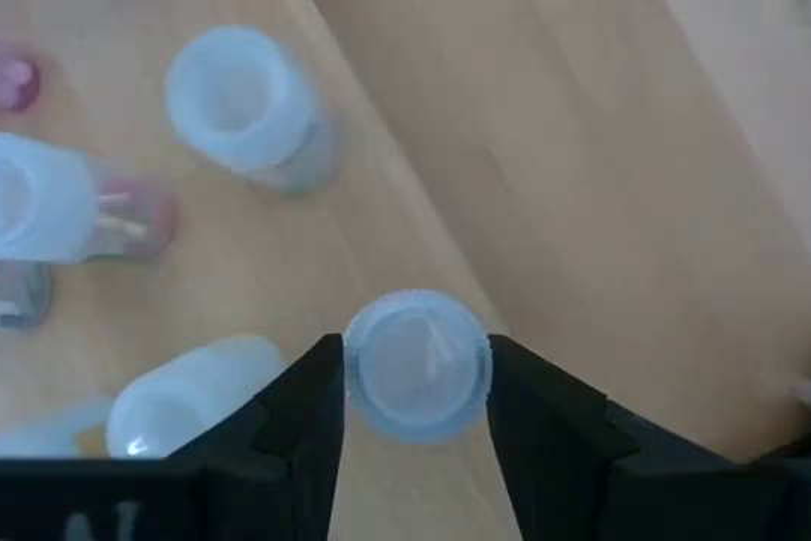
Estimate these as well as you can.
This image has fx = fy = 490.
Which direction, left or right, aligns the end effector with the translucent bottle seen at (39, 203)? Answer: Should be left.
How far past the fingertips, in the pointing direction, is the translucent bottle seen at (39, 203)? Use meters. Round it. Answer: Estimated 0.02 m.
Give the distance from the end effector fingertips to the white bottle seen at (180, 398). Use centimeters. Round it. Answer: My estimate: 7 cm.
